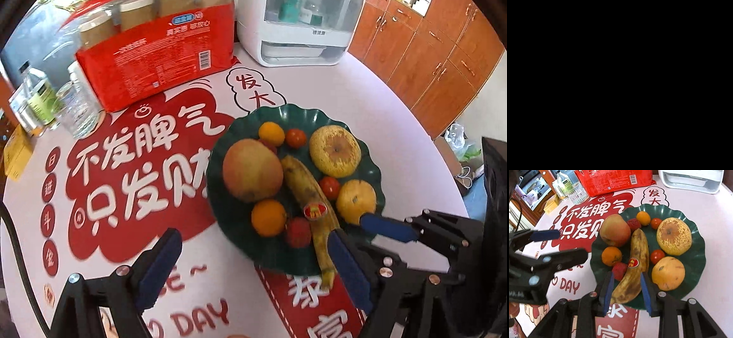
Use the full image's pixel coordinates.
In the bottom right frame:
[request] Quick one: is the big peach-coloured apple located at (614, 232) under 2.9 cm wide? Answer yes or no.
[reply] No
